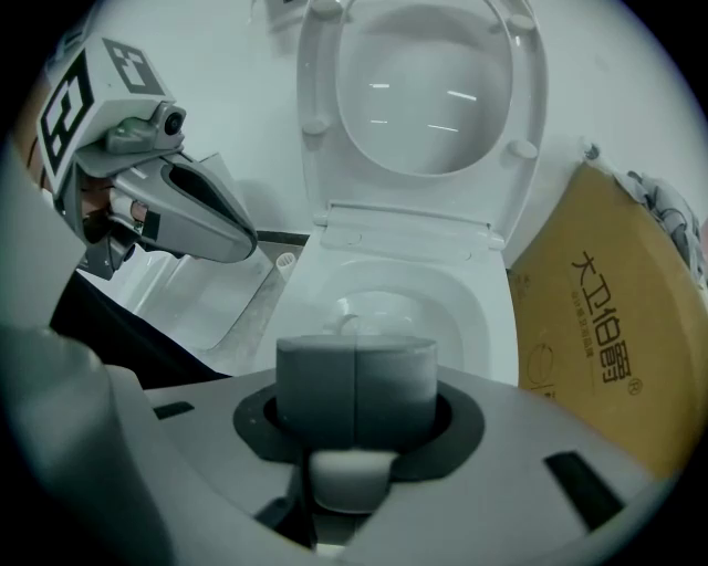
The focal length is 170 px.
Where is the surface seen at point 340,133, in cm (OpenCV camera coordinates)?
(-2.6, -21.9, 20.5)

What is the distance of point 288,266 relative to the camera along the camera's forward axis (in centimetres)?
78.4

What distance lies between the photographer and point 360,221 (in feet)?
0.971

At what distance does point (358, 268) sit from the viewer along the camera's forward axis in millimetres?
301

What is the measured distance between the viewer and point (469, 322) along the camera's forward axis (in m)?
0.237

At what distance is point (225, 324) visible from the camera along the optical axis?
646 mm

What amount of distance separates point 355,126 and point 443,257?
25.2 centimetres

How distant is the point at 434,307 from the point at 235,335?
83.9 centimetres

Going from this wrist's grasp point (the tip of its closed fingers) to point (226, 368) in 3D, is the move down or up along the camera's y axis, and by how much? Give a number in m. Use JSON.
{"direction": "down", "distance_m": 0.357}

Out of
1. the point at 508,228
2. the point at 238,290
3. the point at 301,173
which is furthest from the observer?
the point at 238,290

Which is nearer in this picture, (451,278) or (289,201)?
(451,278)

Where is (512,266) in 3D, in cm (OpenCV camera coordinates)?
(71.6, -5.1, 60.7)

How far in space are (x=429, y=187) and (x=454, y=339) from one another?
10.69 inches

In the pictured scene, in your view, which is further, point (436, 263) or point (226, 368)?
point (226, 368)

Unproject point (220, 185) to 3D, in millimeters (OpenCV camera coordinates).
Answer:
(-124, -84, 115)

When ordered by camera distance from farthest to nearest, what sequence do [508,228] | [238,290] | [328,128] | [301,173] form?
1. [238,290]
2. [301,173]
3. [508,228]
4. [328,128]

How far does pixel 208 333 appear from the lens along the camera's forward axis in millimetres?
577

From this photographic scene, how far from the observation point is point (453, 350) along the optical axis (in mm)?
270

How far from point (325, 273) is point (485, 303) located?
258 millimetres

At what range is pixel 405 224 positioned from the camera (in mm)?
283

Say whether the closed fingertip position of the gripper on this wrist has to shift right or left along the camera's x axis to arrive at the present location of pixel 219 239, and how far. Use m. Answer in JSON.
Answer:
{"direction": "left", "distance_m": 0.082}

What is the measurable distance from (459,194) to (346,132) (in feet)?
0.652

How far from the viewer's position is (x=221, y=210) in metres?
0.107

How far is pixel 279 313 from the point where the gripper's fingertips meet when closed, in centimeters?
16.8

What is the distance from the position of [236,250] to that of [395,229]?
0.815 ft

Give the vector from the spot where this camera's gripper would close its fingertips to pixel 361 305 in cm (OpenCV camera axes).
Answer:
(1.6, 1.2, 28.3)

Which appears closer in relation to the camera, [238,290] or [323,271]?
[323,271]
